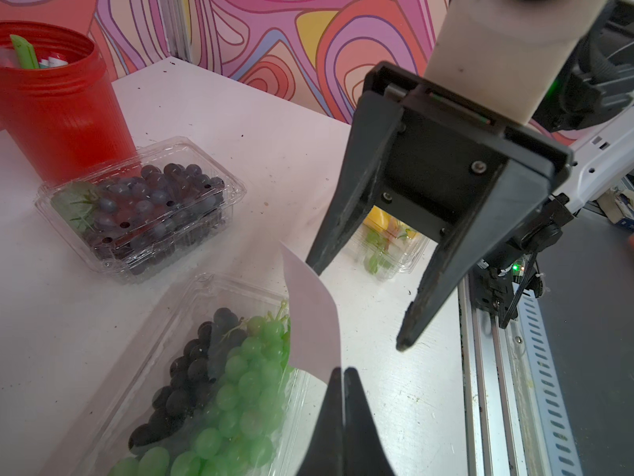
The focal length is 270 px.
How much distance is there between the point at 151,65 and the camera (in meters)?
0.619

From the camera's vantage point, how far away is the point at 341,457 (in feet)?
0.200

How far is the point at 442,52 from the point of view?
11.2cm

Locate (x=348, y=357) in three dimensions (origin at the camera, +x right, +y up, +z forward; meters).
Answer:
(0.038, -0.128, 0.305)

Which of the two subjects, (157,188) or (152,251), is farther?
(157,188)

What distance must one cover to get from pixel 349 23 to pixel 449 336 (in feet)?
1.921

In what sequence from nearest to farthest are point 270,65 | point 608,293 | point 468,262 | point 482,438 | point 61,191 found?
1. point 468,262
2. point 482,438
3. point 61,191
4. point 608,293
5. point 270,65

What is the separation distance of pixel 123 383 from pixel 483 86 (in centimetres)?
34.8

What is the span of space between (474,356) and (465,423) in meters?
0.080

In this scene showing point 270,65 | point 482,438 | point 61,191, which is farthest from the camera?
point 270,65

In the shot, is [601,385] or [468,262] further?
[601,385]

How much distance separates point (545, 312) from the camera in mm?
384

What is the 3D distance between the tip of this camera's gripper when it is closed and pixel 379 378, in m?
0.232

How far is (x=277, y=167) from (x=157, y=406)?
1.175ft

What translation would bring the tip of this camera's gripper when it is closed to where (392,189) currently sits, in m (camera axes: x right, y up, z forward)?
(0.033, 0.075, 0.049)

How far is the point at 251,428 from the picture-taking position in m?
0.213

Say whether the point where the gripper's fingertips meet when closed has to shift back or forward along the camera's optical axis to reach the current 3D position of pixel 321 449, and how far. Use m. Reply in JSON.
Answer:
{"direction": "back", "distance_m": 0.033}

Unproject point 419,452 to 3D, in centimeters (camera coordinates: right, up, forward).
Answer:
(10.3, -20.0, 26.0)

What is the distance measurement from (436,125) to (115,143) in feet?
1.305

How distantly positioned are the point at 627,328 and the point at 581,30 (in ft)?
1.855

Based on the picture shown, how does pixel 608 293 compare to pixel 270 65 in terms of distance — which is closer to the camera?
pixel 608 293

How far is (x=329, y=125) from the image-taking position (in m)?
0.601

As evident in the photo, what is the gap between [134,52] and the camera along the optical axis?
60.5 cm

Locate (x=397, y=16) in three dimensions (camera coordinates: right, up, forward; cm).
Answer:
(16.0, 40.9, 50.3)

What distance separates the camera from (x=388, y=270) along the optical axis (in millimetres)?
351

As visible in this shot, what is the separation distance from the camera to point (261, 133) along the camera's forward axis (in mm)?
537

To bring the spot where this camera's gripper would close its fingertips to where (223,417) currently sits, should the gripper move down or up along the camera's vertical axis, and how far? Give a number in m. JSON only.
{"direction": "down", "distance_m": 0.081}
